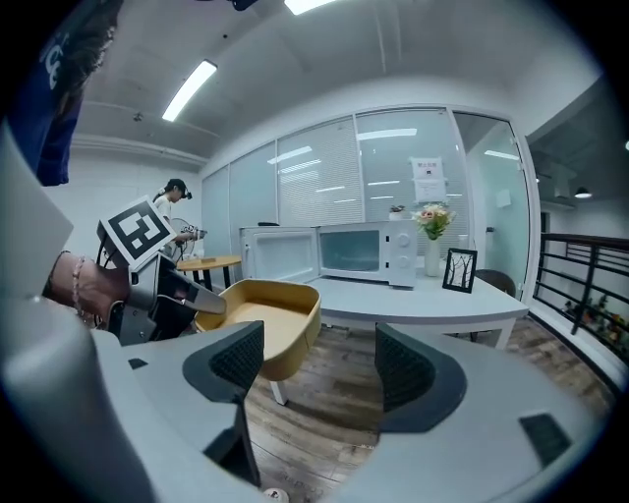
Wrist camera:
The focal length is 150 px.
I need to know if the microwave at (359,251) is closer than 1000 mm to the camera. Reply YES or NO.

YES.

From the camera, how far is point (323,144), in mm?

Estimated at 1550 mm.

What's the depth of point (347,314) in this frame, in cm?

Somewhere near 39.9 cm.

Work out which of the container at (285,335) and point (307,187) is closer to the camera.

The container at (285,335).

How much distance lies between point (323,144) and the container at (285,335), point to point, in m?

It's about 1.959 m.

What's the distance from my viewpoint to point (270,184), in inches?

I'd say 74.6 in.

